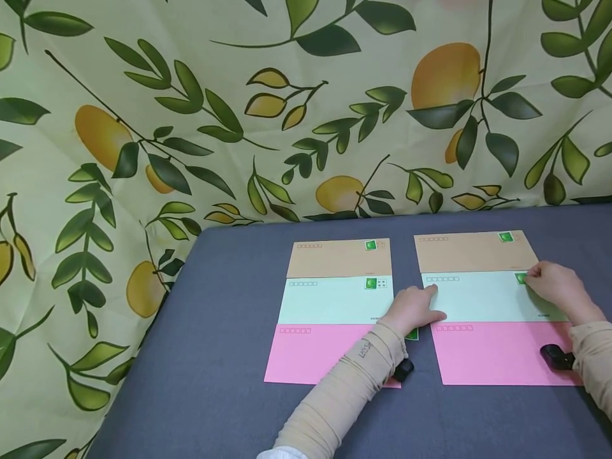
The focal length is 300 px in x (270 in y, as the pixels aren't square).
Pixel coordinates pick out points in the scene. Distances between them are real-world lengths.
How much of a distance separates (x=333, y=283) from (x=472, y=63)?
0.468m

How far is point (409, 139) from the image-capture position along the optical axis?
20.39 inches

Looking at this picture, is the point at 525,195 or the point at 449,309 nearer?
the point at 449,309

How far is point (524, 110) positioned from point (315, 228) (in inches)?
19.12

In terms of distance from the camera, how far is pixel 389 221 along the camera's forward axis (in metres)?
0.696

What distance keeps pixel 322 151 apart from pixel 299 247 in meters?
0.252

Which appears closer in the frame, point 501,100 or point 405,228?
point 501,100

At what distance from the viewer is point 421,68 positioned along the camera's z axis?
42.8 centimetres

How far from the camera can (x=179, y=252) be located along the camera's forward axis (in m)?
0.711

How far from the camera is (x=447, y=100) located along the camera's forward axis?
1.452 ft

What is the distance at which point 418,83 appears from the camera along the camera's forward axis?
44.6 cm

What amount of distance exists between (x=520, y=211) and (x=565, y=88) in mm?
291

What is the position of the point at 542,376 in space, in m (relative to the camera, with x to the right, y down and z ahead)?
(0.343, 0.237, 0.403)

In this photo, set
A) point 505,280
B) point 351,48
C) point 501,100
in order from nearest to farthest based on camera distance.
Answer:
point 351,48
point 501,100
point 505,280

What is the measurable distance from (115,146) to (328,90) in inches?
15.23

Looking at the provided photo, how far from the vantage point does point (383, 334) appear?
413 millimetres

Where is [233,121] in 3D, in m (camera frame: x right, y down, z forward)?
(-0.131, -0.217, 0.549)

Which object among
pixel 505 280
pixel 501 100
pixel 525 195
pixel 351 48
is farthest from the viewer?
pixel 525 195

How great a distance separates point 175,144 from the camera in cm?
61.5

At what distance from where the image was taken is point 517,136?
51.2 centimetres

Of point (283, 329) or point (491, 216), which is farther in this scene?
point (491, 216)

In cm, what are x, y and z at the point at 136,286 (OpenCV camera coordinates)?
(-30.6, 11.6, 56.2)

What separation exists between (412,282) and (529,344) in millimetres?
207
